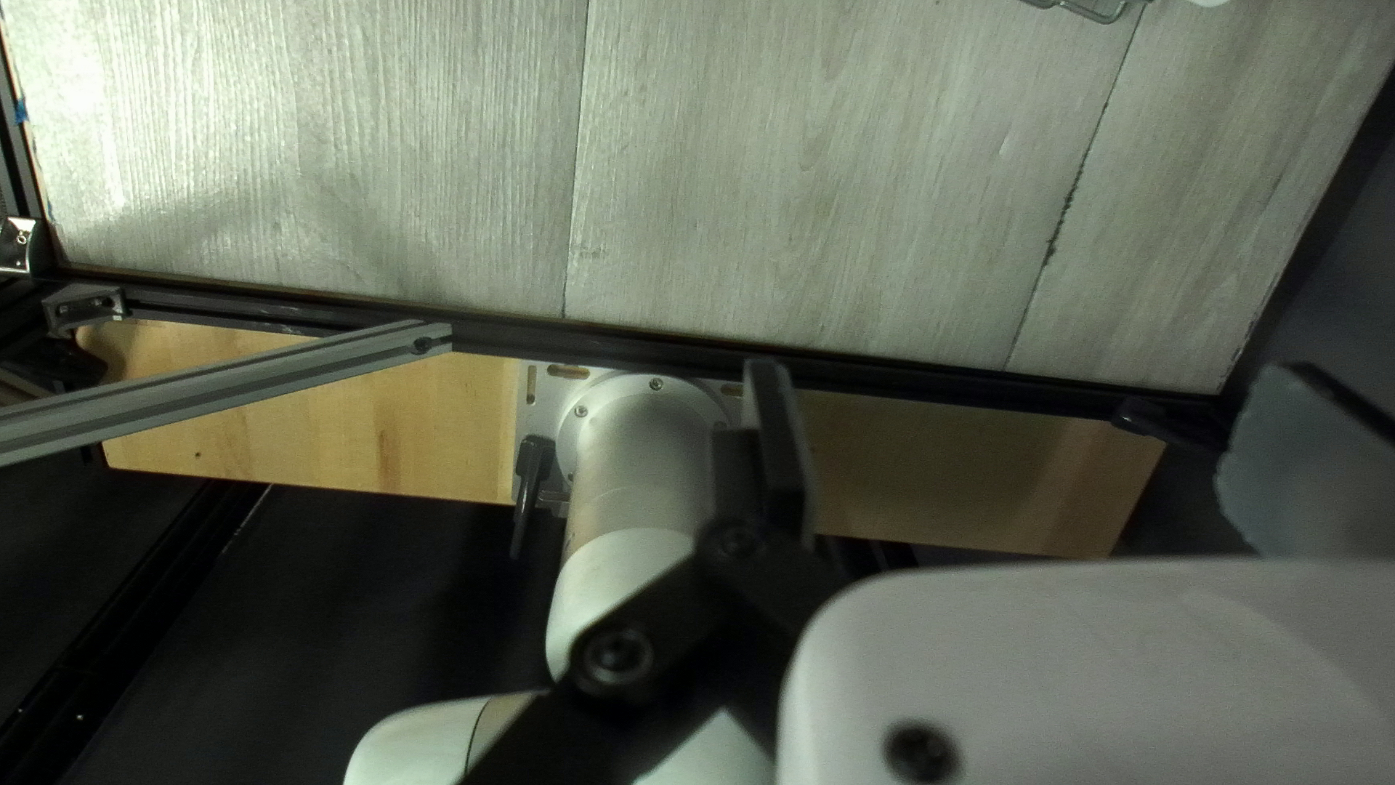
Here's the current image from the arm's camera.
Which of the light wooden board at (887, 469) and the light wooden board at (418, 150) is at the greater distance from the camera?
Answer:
It's the light wooden board at (887, 469).
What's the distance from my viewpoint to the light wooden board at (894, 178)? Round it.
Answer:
Roughly 0.48 meters from the viewpoint.
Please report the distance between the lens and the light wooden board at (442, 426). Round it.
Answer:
Around 0.55 meters.
